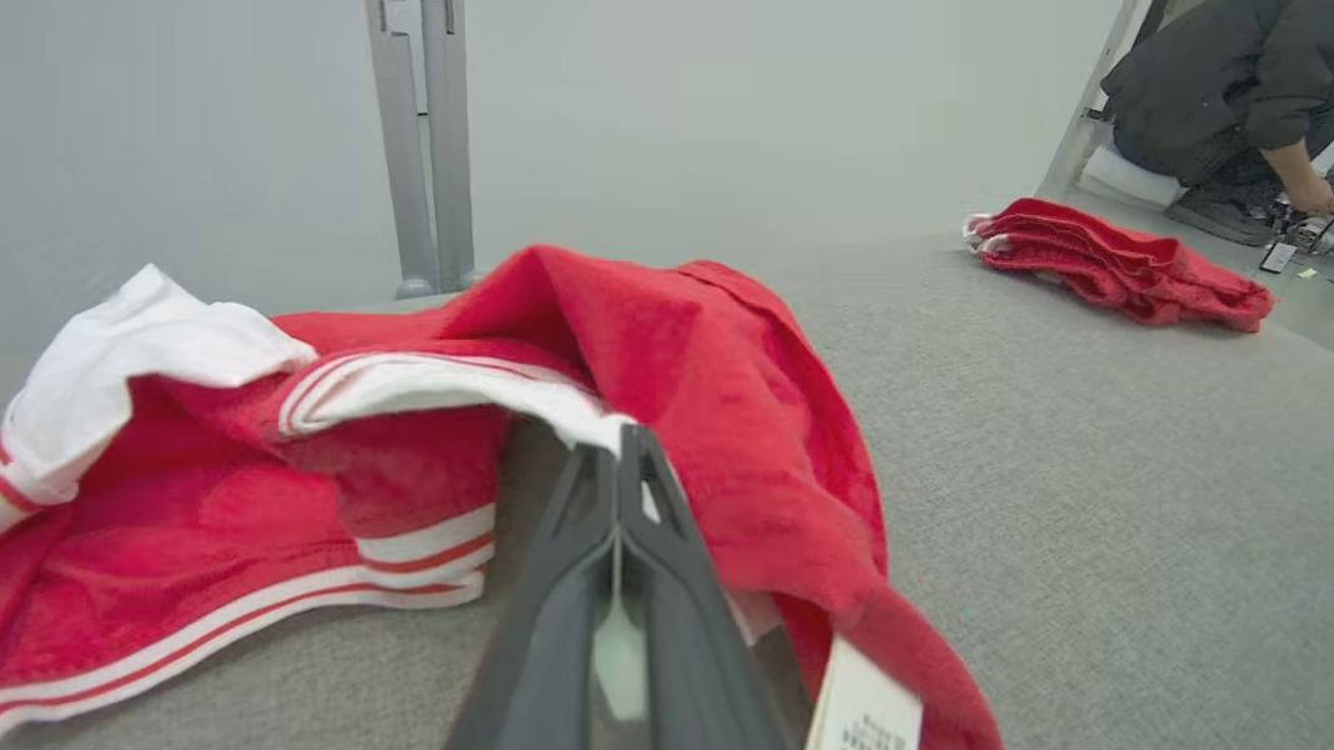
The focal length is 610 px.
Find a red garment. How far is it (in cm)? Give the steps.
Position in the image: (1133, 271)
Edges: (1104, 307), (1133, 231)
Size in the image = sqrt((1133 - 1104)^2 + (307 - 231)^2) = 81 px
True size ≈ 4.9 cm
Depth = focal length * true size / size in the image = 610 * 4.9 / 81 = 36.9 cm
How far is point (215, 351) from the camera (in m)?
0.20
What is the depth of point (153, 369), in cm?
18.9
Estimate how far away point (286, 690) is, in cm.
15.7
